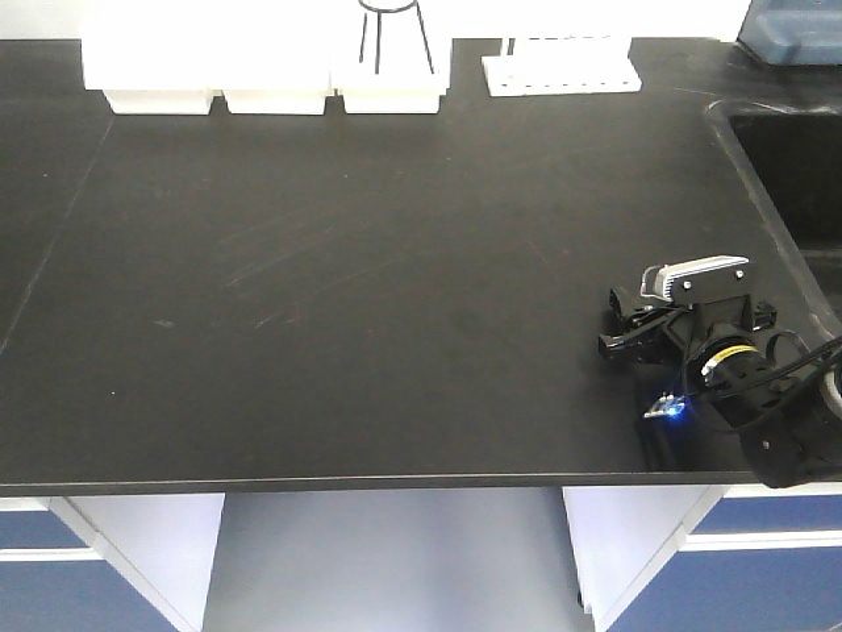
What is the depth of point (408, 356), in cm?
63.8
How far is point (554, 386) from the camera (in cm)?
61.2
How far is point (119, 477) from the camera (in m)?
0.555
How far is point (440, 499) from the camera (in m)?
1.344
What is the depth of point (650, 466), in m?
0.565
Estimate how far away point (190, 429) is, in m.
0.589
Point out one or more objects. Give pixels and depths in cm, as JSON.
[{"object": "black wire tripod stand", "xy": [378, 26], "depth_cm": 100.1}, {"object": "blue plastic container", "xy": [779, 32], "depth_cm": 96.5}, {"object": "white test tube rack", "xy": [590, 63], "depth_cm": 94.3}]
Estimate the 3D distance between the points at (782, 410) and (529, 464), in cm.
20.6
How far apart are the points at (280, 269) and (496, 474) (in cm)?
32.8
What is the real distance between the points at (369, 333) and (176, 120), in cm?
48.1
